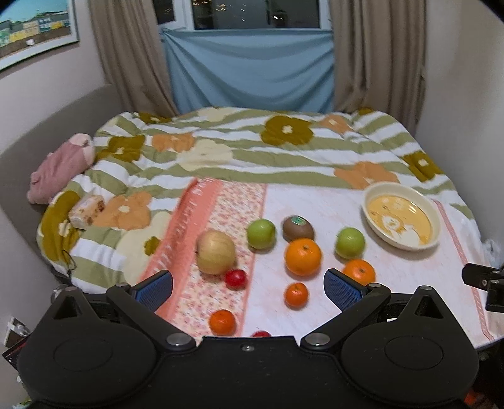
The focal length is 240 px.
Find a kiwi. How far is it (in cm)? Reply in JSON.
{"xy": [298, 227], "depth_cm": 40.6}
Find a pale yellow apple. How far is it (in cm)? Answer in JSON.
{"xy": [216, 251], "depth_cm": 35.2}
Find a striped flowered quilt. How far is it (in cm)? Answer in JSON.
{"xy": [252, 148], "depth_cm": 103.3}
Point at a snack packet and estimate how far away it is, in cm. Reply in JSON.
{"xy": [87, 210], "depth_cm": 71.1}
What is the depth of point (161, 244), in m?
0.38
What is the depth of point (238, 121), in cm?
120.8
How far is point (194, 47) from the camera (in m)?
1.27
